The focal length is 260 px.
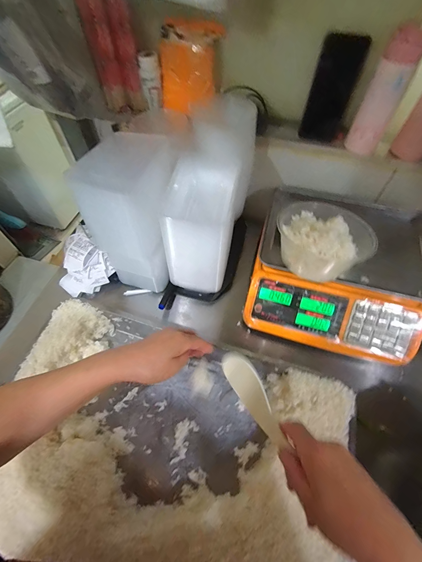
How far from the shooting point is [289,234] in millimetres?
464

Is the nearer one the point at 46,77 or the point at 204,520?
the point at 204,520

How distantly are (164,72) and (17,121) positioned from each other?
141.1cm

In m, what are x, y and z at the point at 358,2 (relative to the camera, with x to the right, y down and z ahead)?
(0.250, -0.470, 0.447)

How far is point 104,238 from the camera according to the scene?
19.08 inches

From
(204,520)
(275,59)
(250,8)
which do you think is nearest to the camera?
(204,520)

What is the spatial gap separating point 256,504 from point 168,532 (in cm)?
12.7

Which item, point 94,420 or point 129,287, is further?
point 129,287

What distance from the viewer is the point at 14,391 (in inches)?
11.61

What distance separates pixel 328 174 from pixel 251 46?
299 mm

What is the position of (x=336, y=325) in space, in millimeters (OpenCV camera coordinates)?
(250, 89, 528)

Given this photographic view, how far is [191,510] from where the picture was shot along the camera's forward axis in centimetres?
38.4

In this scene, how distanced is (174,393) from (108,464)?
149mm

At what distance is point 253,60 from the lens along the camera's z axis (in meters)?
0.519

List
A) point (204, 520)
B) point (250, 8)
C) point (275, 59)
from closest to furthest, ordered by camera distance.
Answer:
1. point (204, 520)
2. point (250, 8)
3. point (275, 59)

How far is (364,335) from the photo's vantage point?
1.712ft

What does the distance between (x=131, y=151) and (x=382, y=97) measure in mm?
446

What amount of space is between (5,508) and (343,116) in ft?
2.874

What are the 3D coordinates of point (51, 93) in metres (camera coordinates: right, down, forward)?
(-0.290, -0.342, 0.482)

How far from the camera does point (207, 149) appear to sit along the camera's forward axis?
0.495 m

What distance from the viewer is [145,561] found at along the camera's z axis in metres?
0.347

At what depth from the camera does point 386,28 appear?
1.507 feet

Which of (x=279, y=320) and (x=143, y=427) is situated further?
(x=279, y=320)
